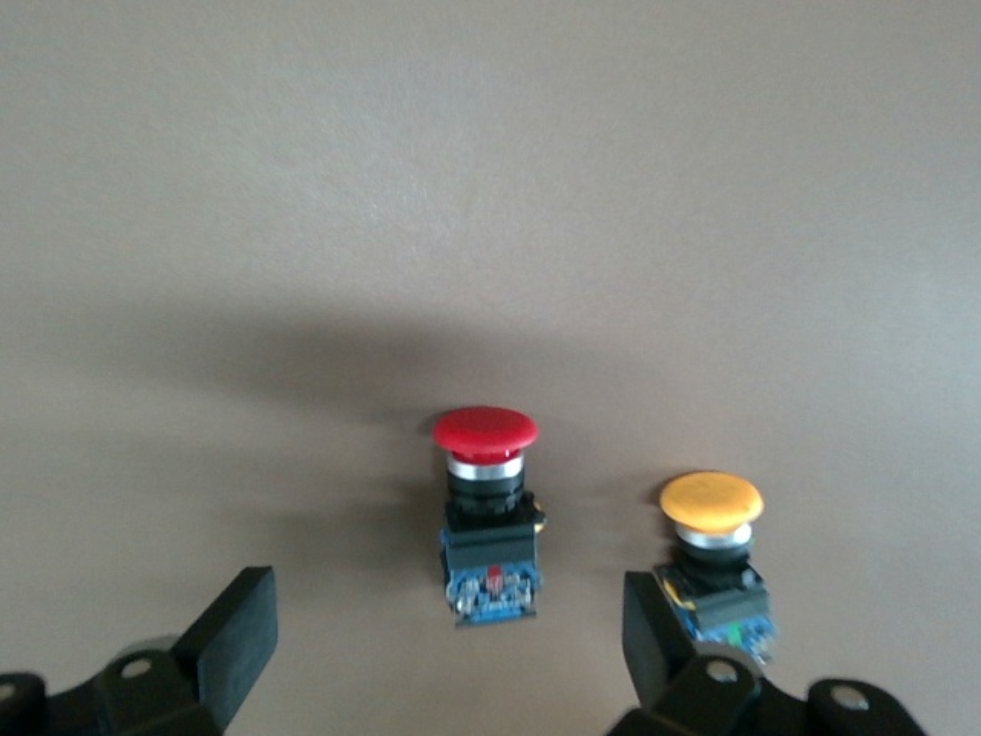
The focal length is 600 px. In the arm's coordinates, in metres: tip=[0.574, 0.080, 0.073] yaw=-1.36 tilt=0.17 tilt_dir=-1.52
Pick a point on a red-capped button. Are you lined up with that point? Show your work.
Red-capped button: at (486, 506)
Going straight down, the gripper lands at: (433, 489)
Gap right in the picture: about 0.018 m
Gap up in the picture: about 0.001 m
Picture right, in the arm's axes = (cos(yaw), sin(yaw)) = (cos(-1.36), sin(-1.36)) = (0.209, -0.978)
Picture up, in the arm's axes = (-sin(yaw), cos(yaw)) = (0.978, 0.209)
Move = gap right * picture right + gap up * picture up = 0.018 * (0.209, -0.978) + 0.001 * (0.978, 0.209) = (0.005, -0.017) m
Goal = tip + move = (0.574, 0.080) + (0.005, -0.017) = (0.579, 0.063) m
Length of the move = sqrt(0.005^2 + (-0.017)^2) = 0.018 m
Lined up (within 0.02 m)? 0.018 < 0.02, so yes
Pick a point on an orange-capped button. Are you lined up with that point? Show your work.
Orange-capped button: at (710, 529)
Going straight down, the gripper lands at: (433, 489)
Gap right in the picture: about 0.106 m
Gap up in the picture: about -0.015 m
Picture right, in the arm's axes = (cos(yaw), sin(yaw)) = (cos(-1.36), sin(-1.36)) = (0.209, -0.978)
Picture up, in the arm's axes = (-sin(yaw), cos(yaw)) = (0.978, 0.209)
Move = gap right * picture right + gap up * picture up = 0.106 * (0.209, -0.978) + (-0.015) * (0.978, 0.209) = (0.007, -0.107) m
Goal = tip + move = (0.574, 0.080) + (0.007, -0.107) = (0.581, -0.027) m
Length of the move = sqrt(0.007^2 + (-0.107)^2) = 0.107 m
Lined up (within 0.02 m)? 0.107 >= 0.02, so no
